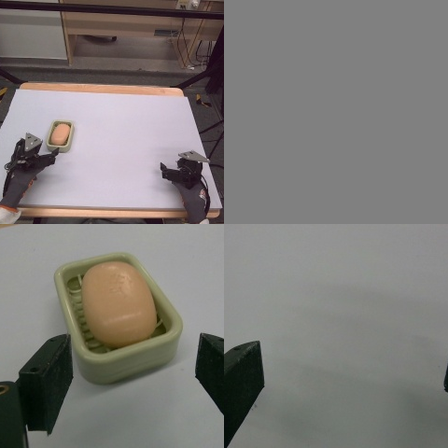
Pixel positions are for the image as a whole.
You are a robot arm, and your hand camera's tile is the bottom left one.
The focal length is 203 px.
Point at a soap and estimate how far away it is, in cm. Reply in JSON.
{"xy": [118, 305], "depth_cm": 15.2}
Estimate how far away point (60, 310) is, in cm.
21.1
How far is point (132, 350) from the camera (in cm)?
14.1
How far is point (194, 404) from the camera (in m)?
0.149
